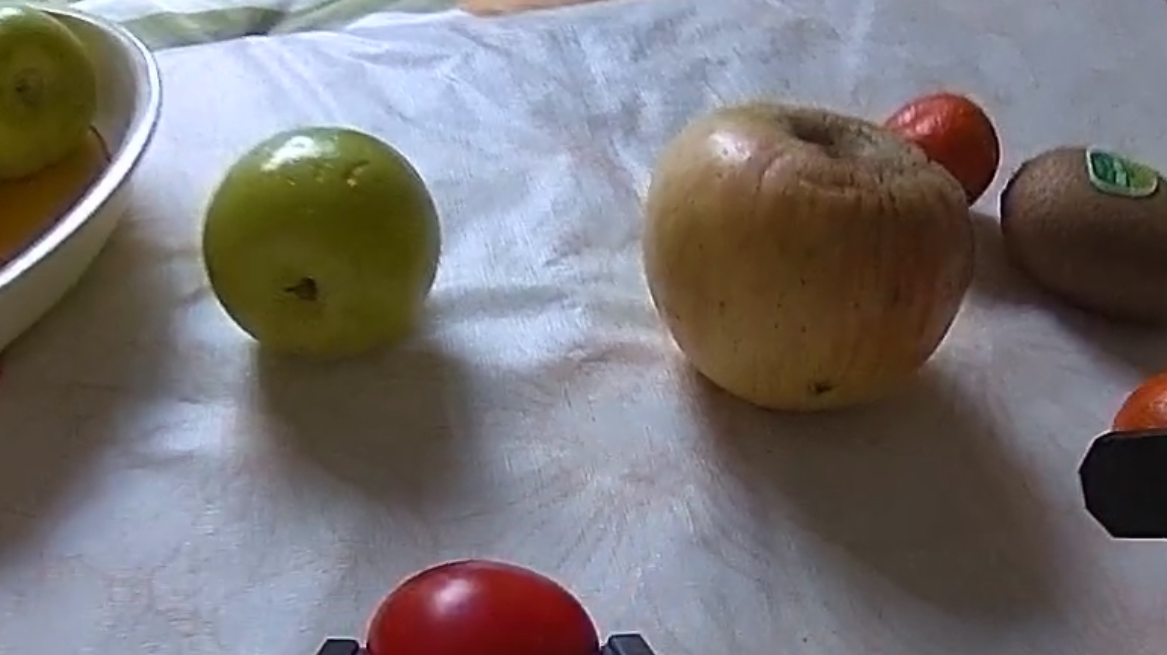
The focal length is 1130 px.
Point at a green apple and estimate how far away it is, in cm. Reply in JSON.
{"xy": [320, 230], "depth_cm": 23.9}
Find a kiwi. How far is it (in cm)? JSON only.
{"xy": [1101, 230], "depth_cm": 25.9}
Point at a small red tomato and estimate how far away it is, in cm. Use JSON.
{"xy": [479, 654], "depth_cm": 14.2}
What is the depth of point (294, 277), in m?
0.241
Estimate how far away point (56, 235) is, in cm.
24.6
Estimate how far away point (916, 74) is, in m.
0.365
